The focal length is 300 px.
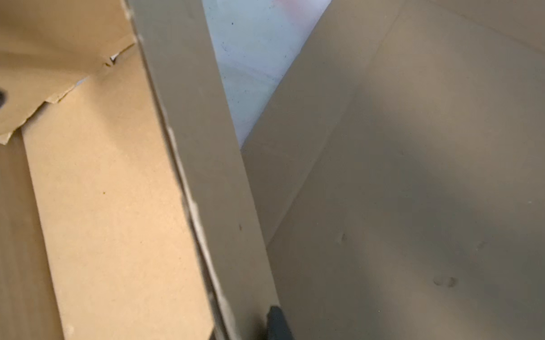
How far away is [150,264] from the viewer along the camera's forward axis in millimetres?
141

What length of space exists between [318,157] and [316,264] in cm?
6.8

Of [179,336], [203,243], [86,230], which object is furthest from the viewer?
[86,230]

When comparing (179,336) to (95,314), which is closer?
(179,336)

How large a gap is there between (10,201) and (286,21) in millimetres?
218

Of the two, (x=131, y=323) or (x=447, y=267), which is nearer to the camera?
(x=131, y=323)

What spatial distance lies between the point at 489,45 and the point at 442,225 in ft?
0.419

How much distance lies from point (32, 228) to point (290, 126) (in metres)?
0.175

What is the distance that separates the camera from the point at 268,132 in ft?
0.731

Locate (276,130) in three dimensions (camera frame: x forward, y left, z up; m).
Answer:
(0.223, -0.002, 0.027)

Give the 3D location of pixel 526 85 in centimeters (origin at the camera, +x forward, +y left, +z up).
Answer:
(22.5, -17.4, 5.6)

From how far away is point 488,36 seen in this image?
0.757 feet

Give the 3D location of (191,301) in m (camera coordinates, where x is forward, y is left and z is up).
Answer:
(0.132, 0.035, -0.053)

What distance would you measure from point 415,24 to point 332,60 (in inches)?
2.67

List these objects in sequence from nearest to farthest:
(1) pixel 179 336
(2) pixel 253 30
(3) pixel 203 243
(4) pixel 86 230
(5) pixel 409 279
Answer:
(3) pixel 203 243 < (1) pixel 179 336 < (4) pixel 86 230 < (5) pixel 409 279 < (2) pixel 253 30

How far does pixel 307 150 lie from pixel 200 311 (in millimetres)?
126

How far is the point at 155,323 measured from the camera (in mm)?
141

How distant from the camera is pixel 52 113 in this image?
162 mm

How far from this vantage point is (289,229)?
0.698ft

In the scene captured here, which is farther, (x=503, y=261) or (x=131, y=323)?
(x=503, y=261)

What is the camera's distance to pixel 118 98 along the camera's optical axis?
143mm

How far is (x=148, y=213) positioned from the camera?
13.9cm

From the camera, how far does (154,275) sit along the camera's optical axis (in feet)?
0.460
